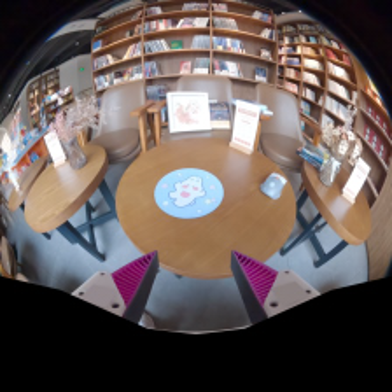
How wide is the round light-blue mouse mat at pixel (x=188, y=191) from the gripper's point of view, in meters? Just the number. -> 0.201
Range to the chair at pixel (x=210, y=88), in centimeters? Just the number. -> 95.6
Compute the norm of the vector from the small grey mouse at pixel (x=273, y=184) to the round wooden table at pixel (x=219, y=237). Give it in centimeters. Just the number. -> 23.7
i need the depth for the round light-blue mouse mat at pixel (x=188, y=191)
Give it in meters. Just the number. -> 0.448
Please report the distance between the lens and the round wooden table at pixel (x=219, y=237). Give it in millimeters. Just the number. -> 349
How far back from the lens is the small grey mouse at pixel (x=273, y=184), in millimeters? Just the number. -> 425
